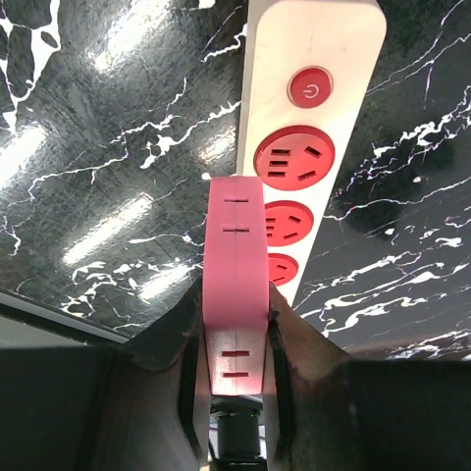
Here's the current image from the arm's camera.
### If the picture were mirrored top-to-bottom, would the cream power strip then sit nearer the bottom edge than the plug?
Yes

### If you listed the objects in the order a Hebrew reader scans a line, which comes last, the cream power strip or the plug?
The plug

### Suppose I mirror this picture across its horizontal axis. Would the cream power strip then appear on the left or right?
Right

